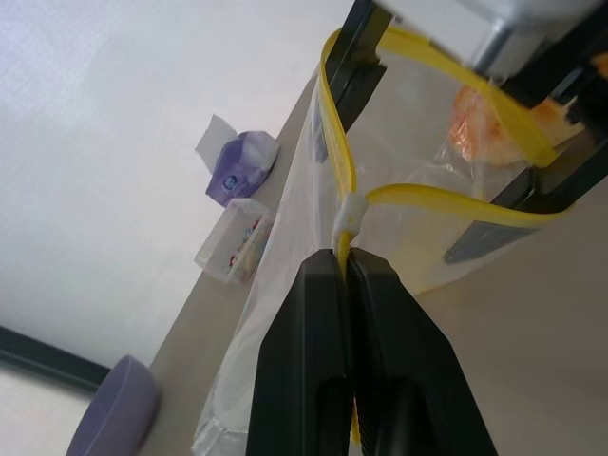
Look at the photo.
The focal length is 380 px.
<question>Relative to the camera, is point (x=155, y=140) farther off than the orange snack near (x=479, y=120)? Reply YES or NO.</question>
<answer>YES.</answer>
<question>Depth to point (x=19, y=119), please. Use cm.</question>
<answer>About 68.0 cm from the camera.</answer>
<question>How far does the orange snack near (x=479, y=120) sit from point (x=19, y=119)? Use cm.</question>
<answer>78.9 cm or so.</answer>
<question>When you look at this picture and think about how far things are from the camera, which would you say is nearer, point (x=352, y=100) or point (x=129, y=428)?</question>
<answer>It's point (x=352, y=100).</answer>
<question>How far back from the lens is point (x=381, y=314)? Use cm.</question>
<answer>That's 6.7 cm.</answer>
<question>Can you tell how far point (x=256, y=392) is from the camera? Use cm.</question>
<answer>6.2 cm from the camera.</answer>
<question>What's the depth to point (x=74, y=164)? Use cm.</question>
<answer>That's 72.0 cm.</answer>
